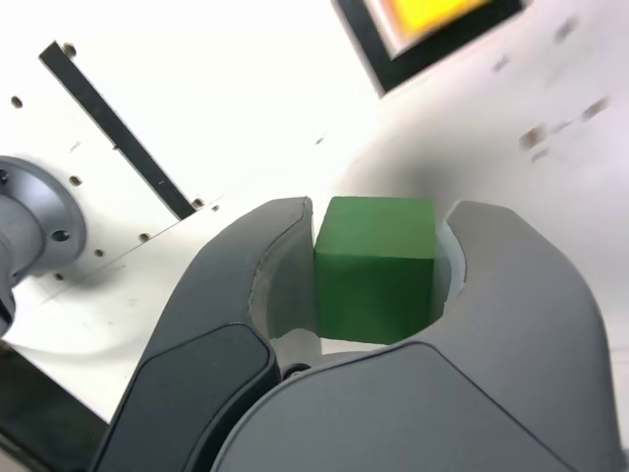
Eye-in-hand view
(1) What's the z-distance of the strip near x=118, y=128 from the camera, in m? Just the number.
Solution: 0.29
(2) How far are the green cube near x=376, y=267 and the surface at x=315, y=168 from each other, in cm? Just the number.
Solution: 19
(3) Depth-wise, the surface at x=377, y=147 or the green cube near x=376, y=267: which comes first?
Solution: green cube near x=376, y=267
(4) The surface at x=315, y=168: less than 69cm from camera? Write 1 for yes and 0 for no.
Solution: 1
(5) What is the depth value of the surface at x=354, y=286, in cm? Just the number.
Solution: 11
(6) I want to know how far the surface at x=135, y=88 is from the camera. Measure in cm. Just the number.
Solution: 27
